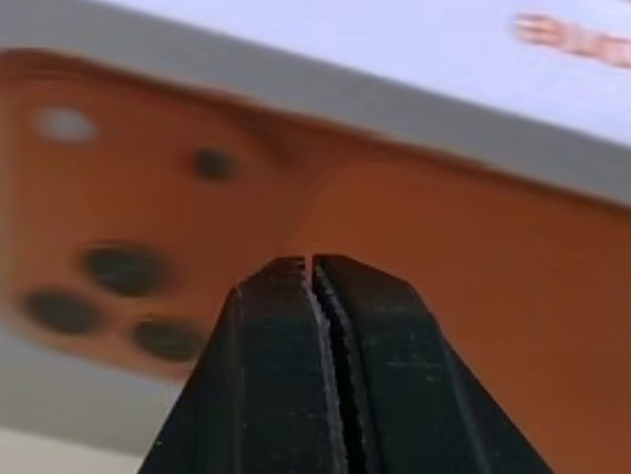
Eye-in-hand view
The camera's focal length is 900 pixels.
Prompt: At what distance from the camera does pixel 53,128 appear?
Response: 4.8 in

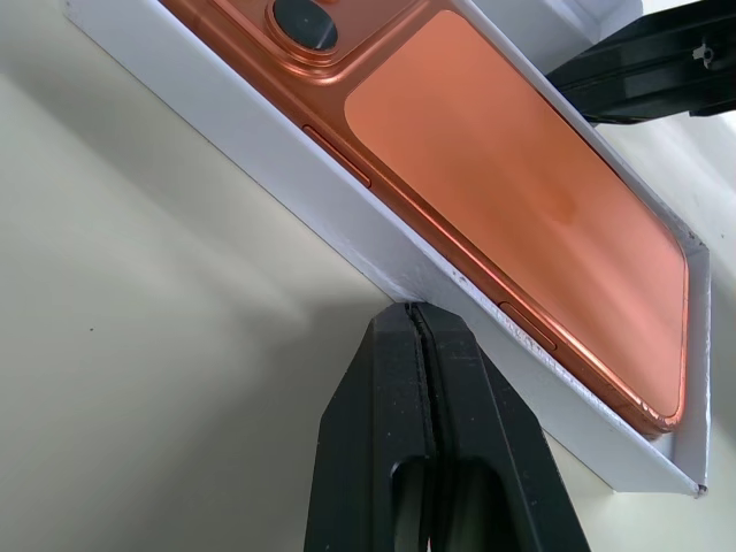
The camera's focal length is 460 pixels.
Prompt: At what distance from the camera does pixel 160,74 appear?
Response: 3.5 in

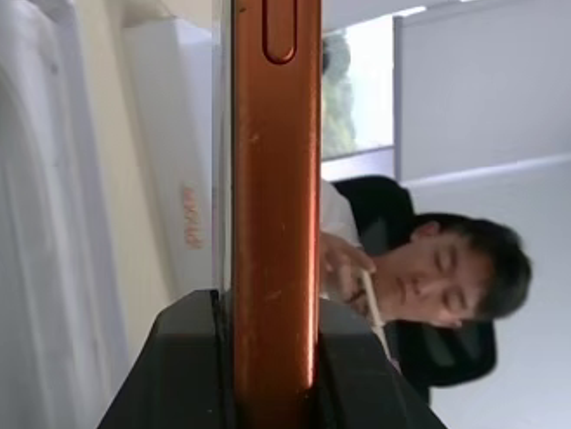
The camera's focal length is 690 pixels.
Prompt: At what distance from the camera does the phone located at 275,94 appear?
Response: 2.7 in

